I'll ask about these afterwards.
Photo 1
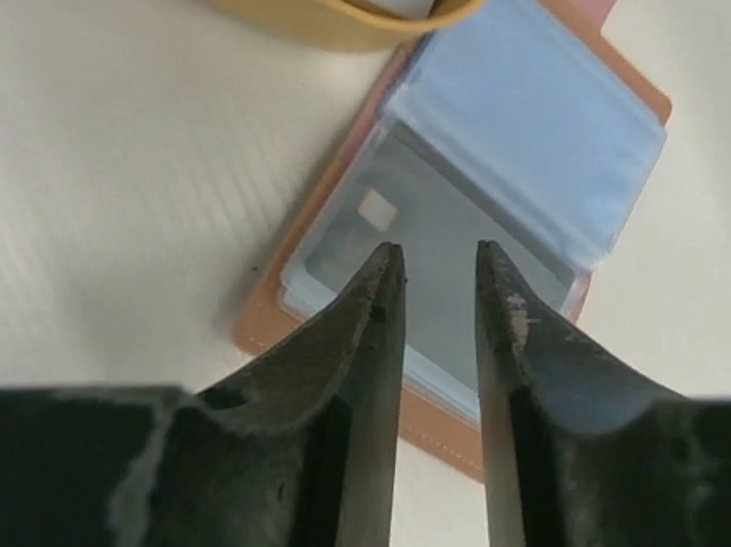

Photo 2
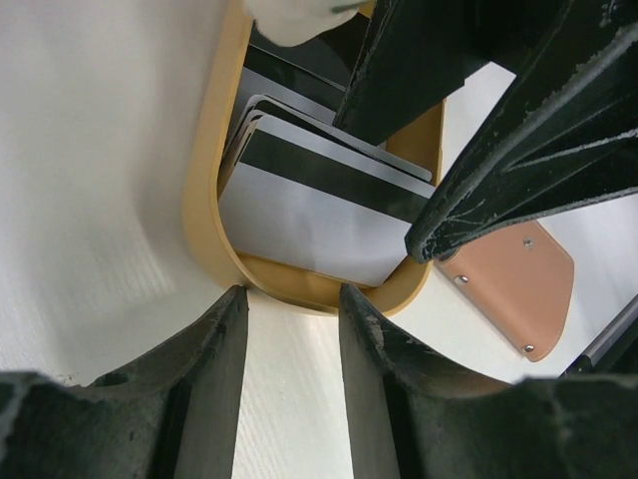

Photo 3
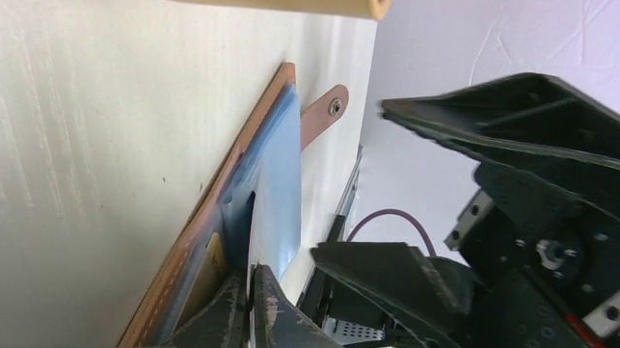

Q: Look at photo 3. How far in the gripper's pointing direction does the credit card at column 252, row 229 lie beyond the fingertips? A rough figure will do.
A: 14 millimetres
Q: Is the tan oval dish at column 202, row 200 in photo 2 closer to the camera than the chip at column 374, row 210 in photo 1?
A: yes
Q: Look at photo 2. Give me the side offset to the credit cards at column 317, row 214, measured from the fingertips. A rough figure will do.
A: right: 10 millimetres
